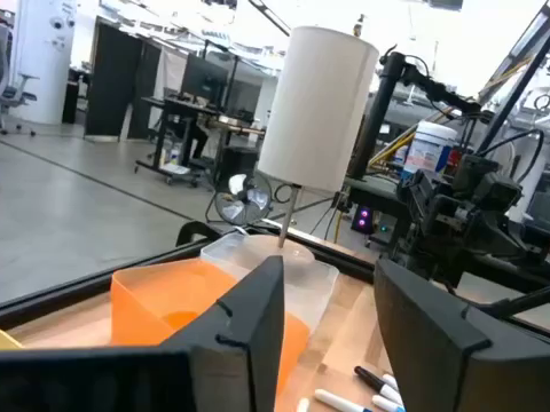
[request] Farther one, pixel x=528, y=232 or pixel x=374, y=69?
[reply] pixel x=374, y=69
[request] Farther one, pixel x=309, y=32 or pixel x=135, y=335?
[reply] pixel x=309, y=32
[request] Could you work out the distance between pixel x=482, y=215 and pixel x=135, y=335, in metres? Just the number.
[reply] 0.453
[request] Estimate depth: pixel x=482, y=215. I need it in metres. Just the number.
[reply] 0.491
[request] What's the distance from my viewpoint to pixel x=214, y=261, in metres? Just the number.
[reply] 0.526
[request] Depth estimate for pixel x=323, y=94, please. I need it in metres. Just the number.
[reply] 0.563
